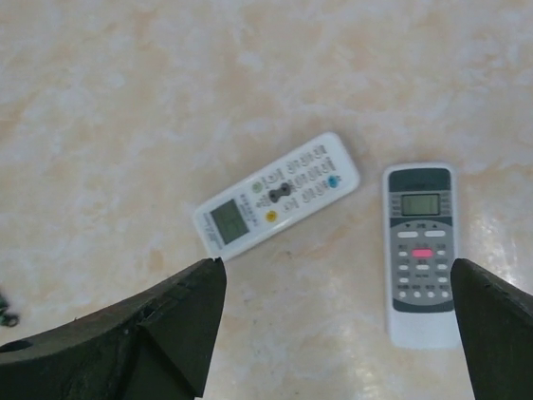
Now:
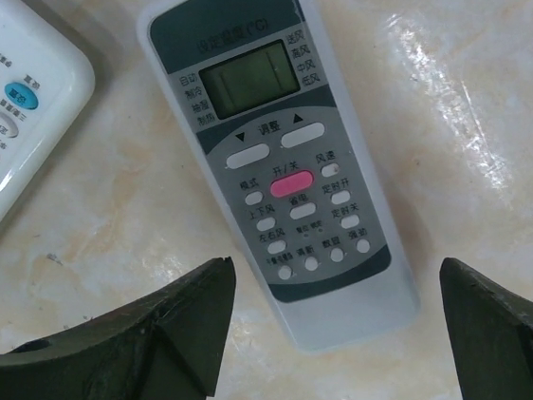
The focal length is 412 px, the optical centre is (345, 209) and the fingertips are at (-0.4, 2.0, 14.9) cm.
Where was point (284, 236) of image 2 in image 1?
[409, 276]
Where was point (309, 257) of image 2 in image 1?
[417, 291]
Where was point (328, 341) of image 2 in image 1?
[409, 342]
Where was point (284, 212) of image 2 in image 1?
[413, 265]
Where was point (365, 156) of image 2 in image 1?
[458, 252]
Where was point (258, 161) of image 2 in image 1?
[411, 237]
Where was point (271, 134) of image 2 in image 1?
[421, 228]
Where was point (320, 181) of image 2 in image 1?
[434, 256]
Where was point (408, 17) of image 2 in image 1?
[494, 202]
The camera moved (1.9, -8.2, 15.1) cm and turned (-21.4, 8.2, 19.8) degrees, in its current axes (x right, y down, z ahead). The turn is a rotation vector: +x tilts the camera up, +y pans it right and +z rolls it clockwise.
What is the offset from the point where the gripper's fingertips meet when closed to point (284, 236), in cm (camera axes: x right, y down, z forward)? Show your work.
Match in image 1: (409, 276)
Lens distortion: small
Corrected for the turn = (409, 276) rotated by (21.4, -8.2, -19.8) degrees = (343, 107)
Parallax in y = 107 - 236 = -129 px
Pixels from centre = 107 - 209 = -102 px
Depth = (focal length * move down - pixels from centre * move ahead) / parallax = (412 * (-8.2) - (-102) * 15.1) / (-129) = (-3378.4 - (-1540.2)) / (-129) = -1838.2 / (-129) = 14.2 cm
Right of the camera = (x - centre x) * depth / focal length = (284 - 345) * 14.2 / 412 = -2.1 cm
Down from the camera = (y - centre y) * depth / focal length = (236 - 209) * 14.2 / 412 = 0.9 cm
From the fingertips = (right, down, depth) - fingertips = (-2.1, 0.9, 14.2) - (-0.4, 2.0, 14.9) = (-1.7, -1.1, -0.7) cm
Would the fingertips close on that exact spot? maybe
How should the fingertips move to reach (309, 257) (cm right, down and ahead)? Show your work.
Match in image 1: (417, 291)
Lens distortion: small
Corrected for the turn = (417, 291) rotated by (21.4, -8.2, -19.8) degrees = (355, 119)
Parallax in y = 119 - 257 = -138 px
Pixels from centre = 119 - 209 = -90 px
Depth = (focal length * move down - pixels from centre * move ahead) / parallax = (412 * (-8.2) - (-90) * 15.1) / (-138) = (-3378.4 - (-1359)) / (-138) = -2019.4 / (-138) = 14.6 cm
Right of the camera = (x - centre x) * depth / focal length = (309 - 345) * 14.6 / 412 = -1.3 cm
Down from the camera = (y - centre y) * depth / focal length = (257 - 209) * 14.6 / 412 = 1.7 cm
From the fingertips = (right, down, depth) - fingertips = (-1.3, 1.7, 14.6) - (-0.4, 2.0, 14.9) = (-0.9, -0.3, -0.3) cm
Would the fingertips close on that exact spot? yes
